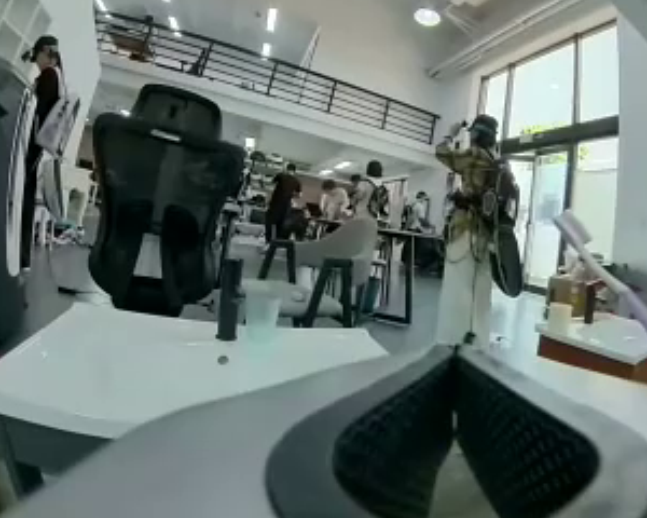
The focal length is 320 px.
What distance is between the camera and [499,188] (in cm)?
169.1

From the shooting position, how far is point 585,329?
1011 millimetres

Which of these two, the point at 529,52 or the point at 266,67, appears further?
the point at 266,67

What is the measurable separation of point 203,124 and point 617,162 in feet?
13.438

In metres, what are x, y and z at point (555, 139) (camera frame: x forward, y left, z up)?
(3.716, -3.331, 1.715)

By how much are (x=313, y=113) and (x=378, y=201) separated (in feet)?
8.040

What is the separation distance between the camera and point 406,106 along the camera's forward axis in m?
6.014

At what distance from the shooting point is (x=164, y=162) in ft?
3.604

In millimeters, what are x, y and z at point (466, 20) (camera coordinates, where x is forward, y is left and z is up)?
(4578, -2354, 4415)

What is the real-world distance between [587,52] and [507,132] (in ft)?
6.501

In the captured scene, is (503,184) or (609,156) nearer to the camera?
(503,184)

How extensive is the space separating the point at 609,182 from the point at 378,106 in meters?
4.501

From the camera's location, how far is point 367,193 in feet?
13.822

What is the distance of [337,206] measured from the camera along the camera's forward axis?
5102mm

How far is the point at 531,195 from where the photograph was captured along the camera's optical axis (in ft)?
14.139

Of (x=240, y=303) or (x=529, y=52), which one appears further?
(x=529, y=52)

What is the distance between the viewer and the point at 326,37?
5426 millimetres

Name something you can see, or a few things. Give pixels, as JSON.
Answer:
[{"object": "counter", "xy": [113, 372]}]
